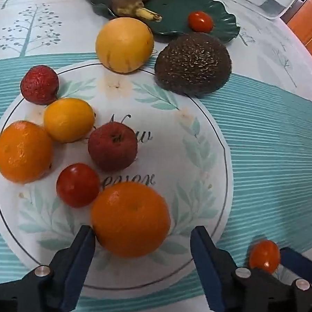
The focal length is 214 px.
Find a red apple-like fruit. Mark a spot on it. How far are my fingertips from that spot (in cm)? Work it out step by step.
Where the fingertips would meet: pixel (139, 232), depth ≈ 13.1 cm
Red apple-like fruit: pixel (112, 147), depth ≈ 13.2 cm
Ahead = object depth - fingertip depth = 13.2 - 13.1 = 0.1 cm
Right of the fingertips ≈ -1.7 cm
Down from the fingertips ≈ -5.3 cm
Total distance = √(ahead² + right² + down²) = √(0.1² + (-1.7)² + (-5.3)²) = 5.6 cm
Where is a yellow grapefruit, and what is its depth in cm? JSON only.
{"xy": [125, 44], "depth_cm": 15.1}
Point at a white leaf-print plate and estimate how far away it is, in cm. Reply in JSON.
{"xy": [195, 164], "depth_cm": 17.3}
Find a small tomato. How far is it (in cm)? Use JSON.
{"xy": [77, 185], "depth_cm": 12.2}
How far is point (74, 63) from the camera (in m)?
0.178
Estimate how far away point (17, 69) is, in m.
0.162
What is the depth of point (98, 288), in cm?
12.6
